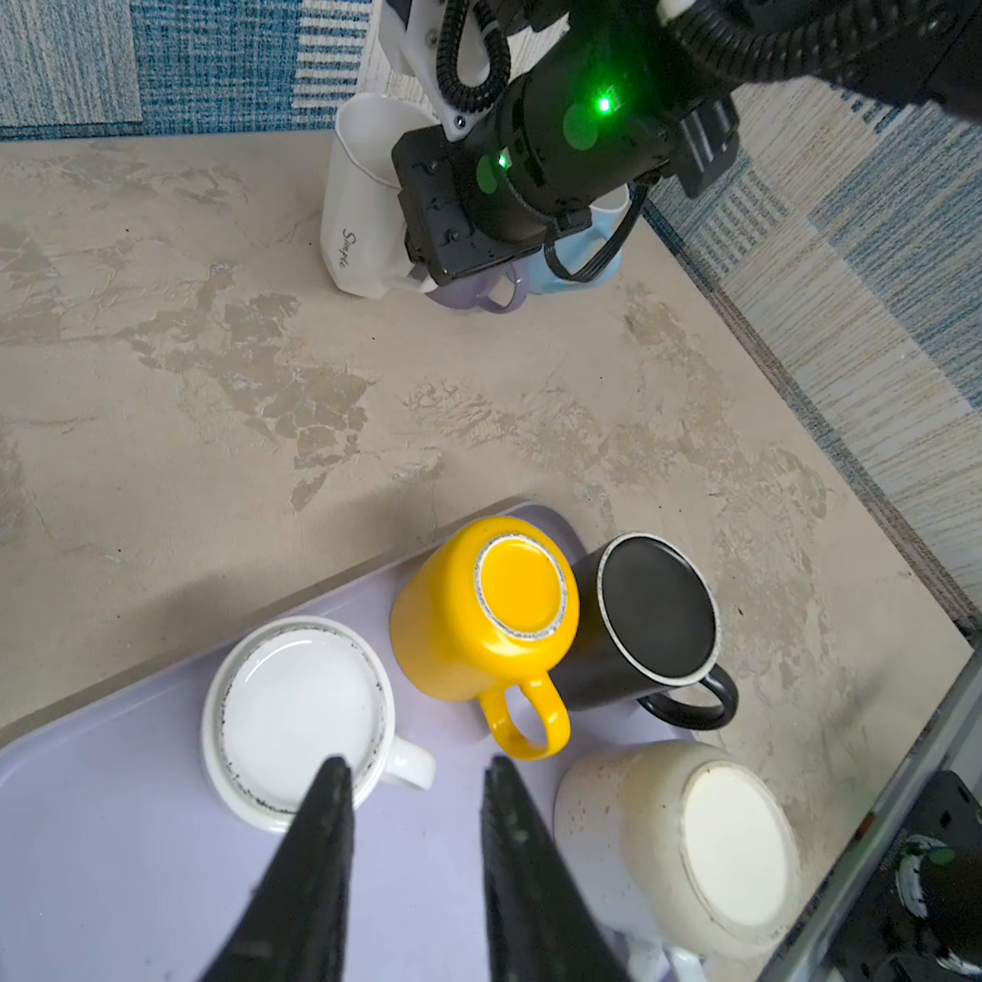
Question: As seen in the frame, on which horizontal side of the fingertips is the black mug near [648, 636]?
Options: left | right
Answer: right

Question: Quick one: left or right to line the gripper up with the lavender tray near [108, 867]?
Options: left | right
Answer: left

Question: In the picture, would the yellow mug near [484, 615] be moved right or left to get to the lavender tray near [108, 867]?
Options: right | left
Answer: left

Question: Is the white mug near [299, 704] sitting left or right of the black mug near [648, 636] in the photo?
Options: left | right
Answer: left

